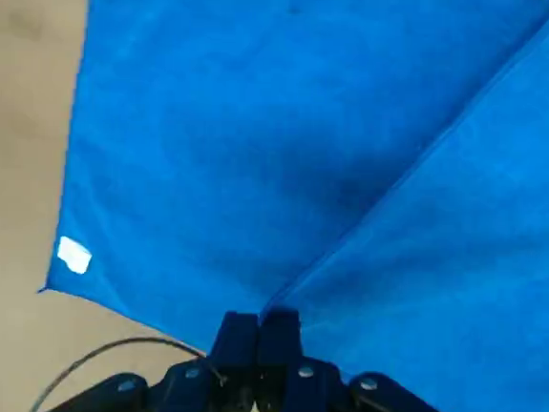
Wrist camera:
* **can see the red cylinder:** no
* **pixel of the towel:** (x=264, y=144)
